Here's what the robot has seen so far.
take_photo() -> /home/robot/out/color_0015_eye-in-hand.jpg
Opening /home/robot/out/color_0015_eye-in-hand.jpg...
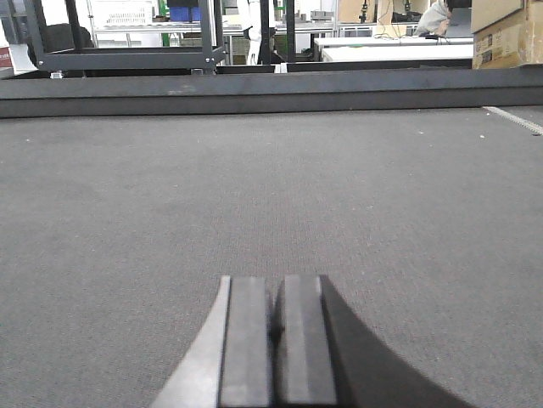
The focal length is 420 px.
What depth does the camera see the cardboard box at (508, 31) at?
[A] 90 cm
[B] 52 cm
[A] 90 cm
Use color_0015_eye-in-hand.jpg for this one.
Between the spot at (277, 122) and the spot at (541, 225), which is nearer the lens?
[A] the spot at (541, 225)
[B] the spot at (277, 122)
[A] the spot at (541, 225)
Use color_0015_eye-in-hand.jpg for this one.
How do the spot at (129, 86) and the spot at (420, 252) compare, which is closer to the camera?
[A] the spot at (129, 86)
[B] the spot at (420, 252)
[B] the spot at (420, 252)
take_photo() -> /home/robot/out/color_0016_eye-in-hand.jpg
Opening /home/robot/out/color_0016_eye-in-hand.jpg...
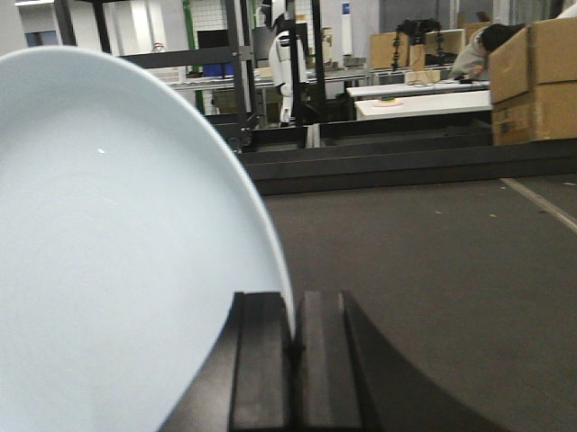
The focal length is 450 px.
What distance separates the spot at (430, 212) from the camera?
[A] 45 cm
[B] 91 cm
[B] 91 cm
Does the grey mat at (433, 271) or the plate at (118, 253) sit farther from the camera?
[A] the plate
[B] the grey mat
[B] the grey mat
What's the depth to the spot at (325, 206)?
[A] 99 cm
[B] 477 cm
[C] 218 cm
[A] 99 cm
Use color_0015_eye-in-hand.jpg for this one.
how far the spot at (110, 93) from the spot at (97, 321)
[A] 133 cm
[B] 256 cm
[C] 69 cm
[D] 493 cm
[C] 69 cm
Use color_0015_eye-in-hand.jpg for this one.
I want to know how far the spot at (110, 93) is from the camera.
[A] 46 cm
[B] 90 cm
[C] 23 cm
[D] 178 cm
[B] 90 cm
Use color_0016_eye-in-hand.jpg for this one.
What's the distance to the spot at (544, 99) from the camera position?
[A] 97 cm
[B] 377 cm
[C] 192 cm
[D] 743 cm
[A] 97 cm
